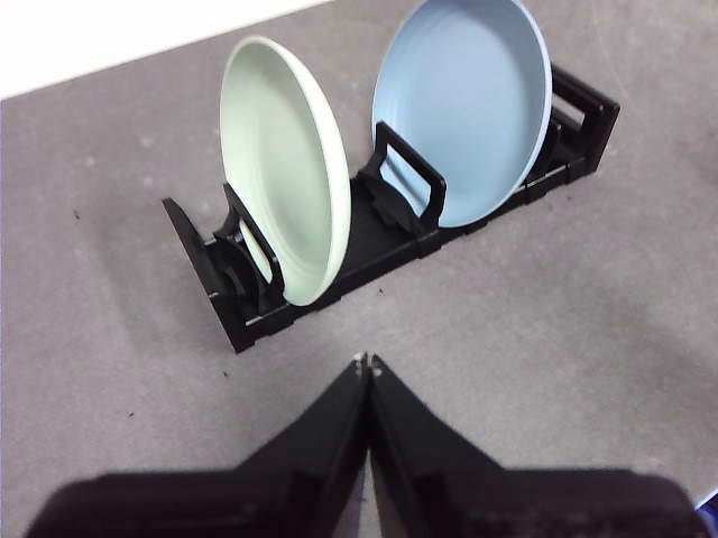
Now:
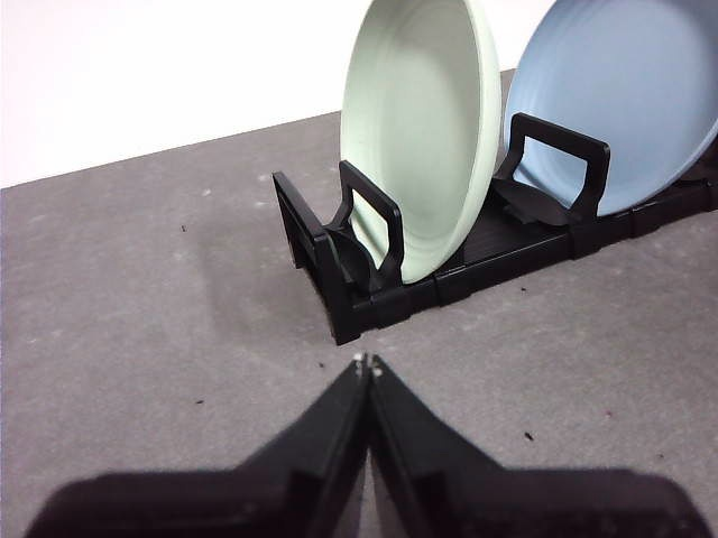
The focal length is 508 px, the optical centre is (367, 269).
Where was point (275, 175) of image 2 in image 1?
[164, 201]
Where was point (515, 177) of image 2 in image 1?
[381, 171]
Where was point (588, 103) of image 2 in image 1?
[439, 114]
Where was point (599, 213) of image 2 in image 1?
[440, 225]
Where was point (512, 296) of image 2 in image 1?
[372, 298]
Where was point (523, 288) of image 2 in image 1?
[381, 290]
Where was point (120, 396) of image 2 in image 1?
[63, 413]
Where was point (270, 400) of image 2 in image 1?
[188, 409]
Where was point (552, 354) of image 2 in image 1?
[395, 355]
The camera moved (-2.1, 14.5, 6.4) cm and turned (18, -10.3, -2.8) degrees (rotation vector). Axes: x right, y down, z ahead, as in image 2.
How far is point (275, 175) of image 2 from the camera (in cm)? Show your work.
Same point in image 1: (164, 201)
Lens distortion: small
Corrected for the turn = (164, 201) rotated by (-18, 10.3, 2.8) degrees = (263, 354)
Shift in y = 354 − 175 = 179 px
Pixels from centre = 354 − 269 = 85 px
Depth = (focal length × move down − pixels from centre × move ahead) / shift = (508 × 14.5 − 85 × 6.4) / 179 = (7366 − 544) / 179 = 6822 / 179 = 38.1 cm
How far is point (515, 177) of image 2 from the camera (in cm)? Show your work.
Same point in image 1: (381, 171)
Lens distortion: small
Corrected for the turn = (381, 171) rotated by (-18, 10.3, 2.8) degrees = (475, 335)
Shift in y = 335 − 177 = 158 px
Pixels from centre = 335 − 269 = 66 px
Depth = (focal length × move down − pixels from centre × move ahead) / shift = (508 × 14.5 − 66 × 6.4) / 158 = (7366 − 422.4) / 158 = 6943.6 / 158 = 43.9 cm
